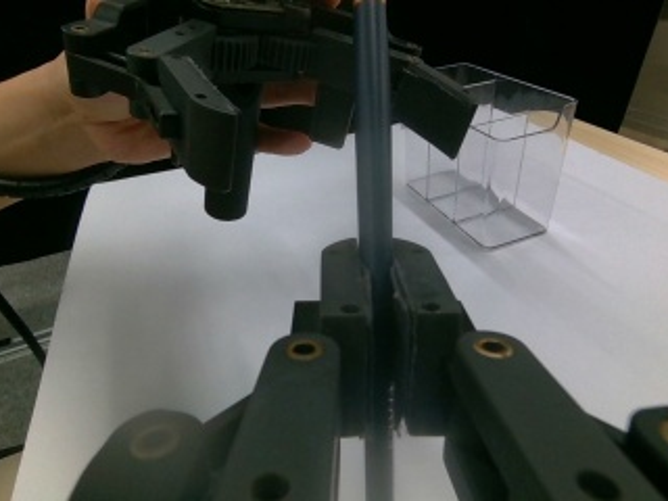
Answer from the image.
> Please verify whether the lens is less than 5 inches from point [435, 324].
yes
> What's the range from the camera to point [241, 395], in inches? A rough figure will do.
roughly 10 inches
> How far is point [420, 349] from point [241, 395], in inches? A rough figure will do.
roughly 8 inches
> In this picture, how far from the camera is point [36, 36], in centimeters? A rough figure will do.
roughly 91 centimeters
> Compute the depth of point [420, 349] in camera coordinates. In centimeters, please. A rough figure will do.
roughly 7 centimeters
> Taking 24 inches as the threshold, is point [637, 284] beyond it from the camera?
no
